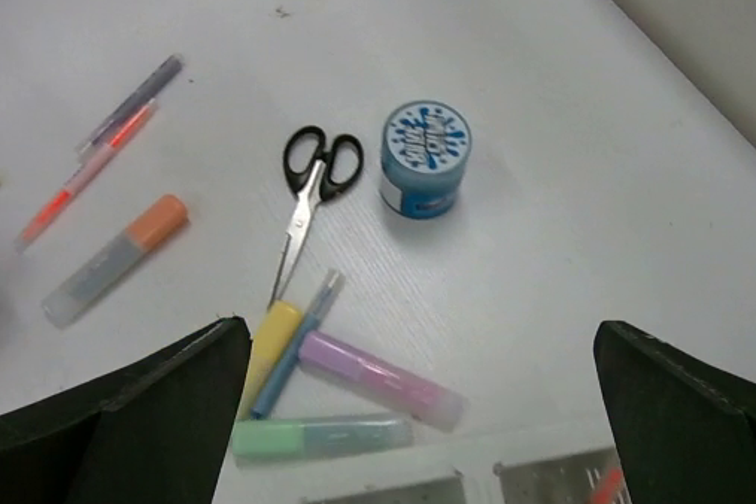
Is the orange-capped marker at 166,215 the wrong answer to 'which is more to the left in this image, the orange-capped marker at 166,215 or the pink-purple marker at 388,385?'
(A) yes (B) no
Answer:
(B) no
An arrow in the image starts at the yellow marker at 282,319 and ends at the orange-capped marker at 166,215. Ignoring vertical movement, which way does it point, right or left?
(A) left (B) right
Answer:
(A) left
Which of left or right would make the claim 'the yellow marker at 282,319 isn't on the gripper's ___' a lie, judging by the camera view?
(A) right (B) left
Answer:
(B) left
